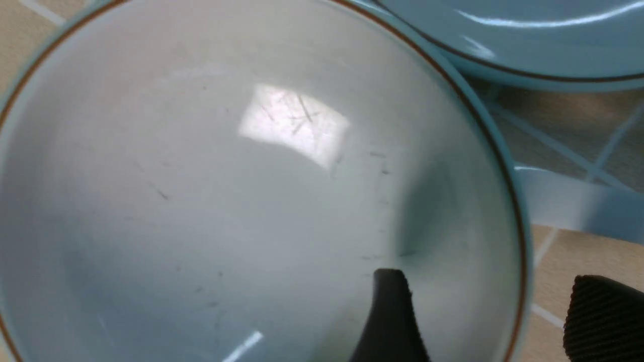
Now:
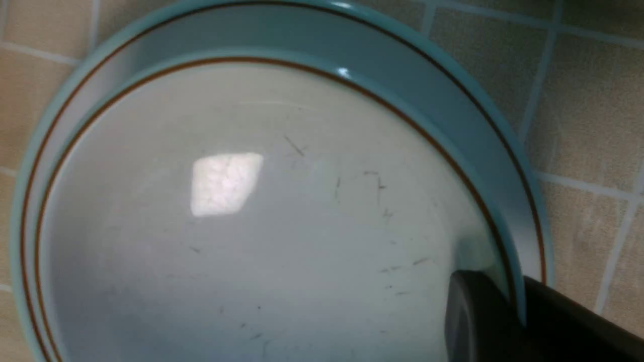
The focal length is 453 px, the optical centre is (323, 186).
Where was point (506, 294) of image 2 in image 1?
on the gripper
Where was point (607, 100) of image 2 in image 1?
out of view
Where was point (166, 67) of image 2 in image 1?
out of view
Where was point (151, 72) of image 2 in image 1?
out of view
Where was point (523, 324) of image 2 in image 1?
on the gripper
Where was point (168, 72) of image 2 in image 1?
out of view
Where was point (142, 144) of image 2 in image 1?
out of view
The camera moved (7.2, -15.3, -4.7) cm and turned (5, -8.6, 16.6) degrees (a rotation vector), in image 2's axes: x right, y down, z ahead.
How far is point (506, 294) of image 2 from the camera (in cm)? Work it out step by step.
Match in image 1: it moves with the camera, so can't triangulate
Depth by eye ~ 10.6 cm
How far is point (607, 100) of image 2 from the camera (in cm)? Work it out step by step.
Match in image 1: out of view, so can't triangulate
Depth by eye ~ 14.4 cm
